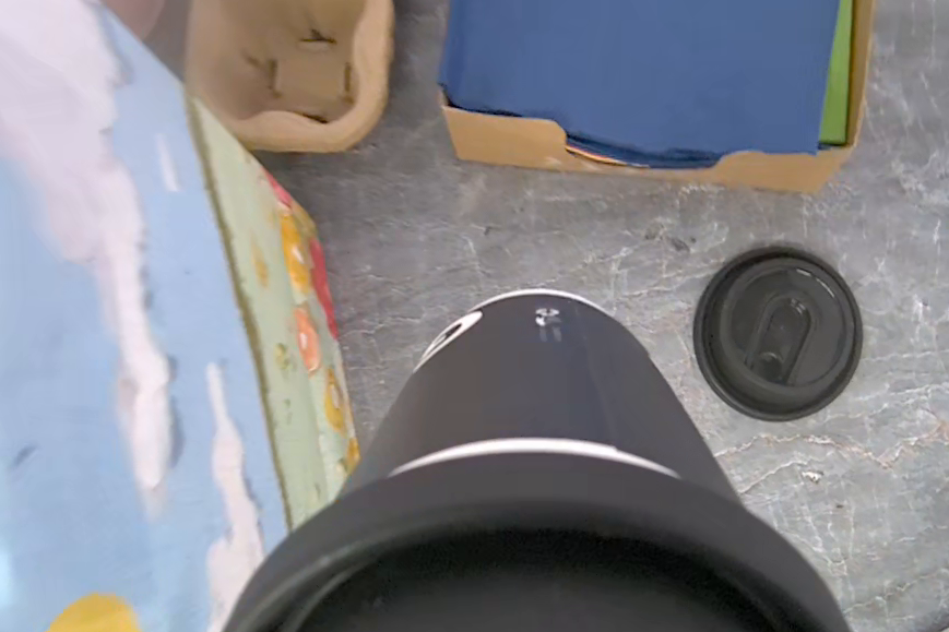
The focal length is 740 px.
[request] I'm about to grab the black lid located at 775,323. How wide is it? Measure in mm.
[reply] That'd be about 85 millimetres.
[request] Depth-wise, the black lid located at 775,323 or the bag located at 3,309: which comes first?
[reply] Should be the bag.
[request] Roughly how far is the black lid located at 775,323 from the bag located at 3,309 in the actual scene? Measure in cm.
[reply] It comes to 33.9 centimetres.
